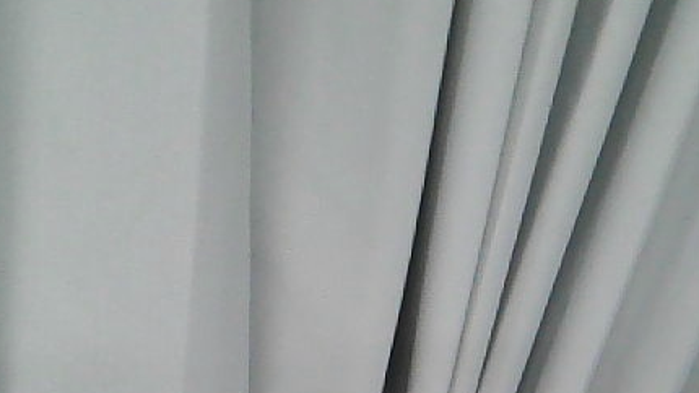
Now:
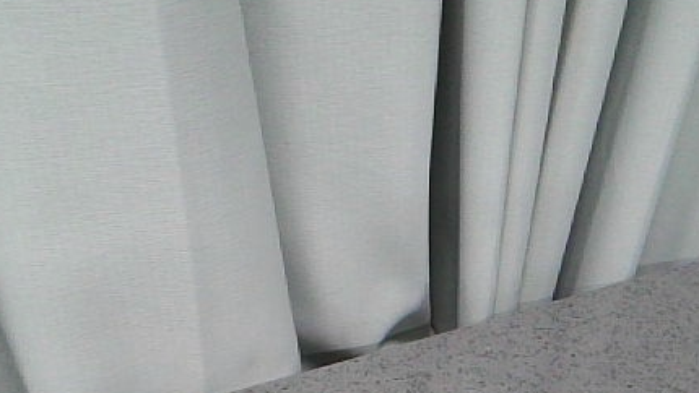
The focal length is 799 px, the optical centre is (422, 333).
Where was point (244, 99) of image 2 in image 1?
[242, 345]
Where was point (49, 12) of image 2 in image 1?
[110, 283]
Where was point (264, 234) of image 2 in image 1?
out of view
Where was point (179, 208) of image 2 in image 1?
out of view
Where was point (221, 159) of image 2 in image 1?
[216, 389]
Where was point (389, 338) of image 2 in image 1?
out of view
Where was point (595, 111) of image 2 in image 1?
[524, 360]
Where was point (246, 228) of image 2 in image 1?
out of view
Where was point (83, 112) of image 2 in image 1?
[118, 352]
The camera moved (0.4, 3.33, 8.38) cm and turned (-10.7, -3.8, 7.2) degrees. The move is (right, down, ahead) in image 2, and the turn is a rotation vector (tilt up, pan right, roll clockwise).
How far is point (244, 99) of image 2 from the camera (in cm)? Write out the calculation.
Match in image 1: (242, 345)
Lens distortion: small
Corrected for the turn = (242, 345) rotated by (10.7, 3.8, -7.2) degrees = (289, 215)
Disparity in y = 215 - 99 = 116 px
Pixels from centre = 215 - 333 = -118 px
Depth = (focal length * move down - pixels from centre * move ahead) / disparity = (799 * 3.33 - (-118) * 8.38) / 116 = (2660.67 - (-988.84)) / 116 = 3649.51 / 116 = 31.5 cm
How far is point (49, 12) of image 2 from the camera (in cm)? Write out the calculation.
Match in image 1: (110, 283)
Lens distortion: small
Corrected for the turn = (110, 283) rotated by (10.7, 3.8, -7.2) degrees = (150, 170)
Disparity in y = 170 - 12 = 158 px
Pixels from centre = 170 - 333 = -163 px
Depth = (focal length * move down - pixels from centre * move ahead) / disparity = (799 * 3.33 - (-163) * 8.38) / 158 = (2660.67 - (-1365.94)) / 158 = 4026.61 / 158 = 25.5 cm
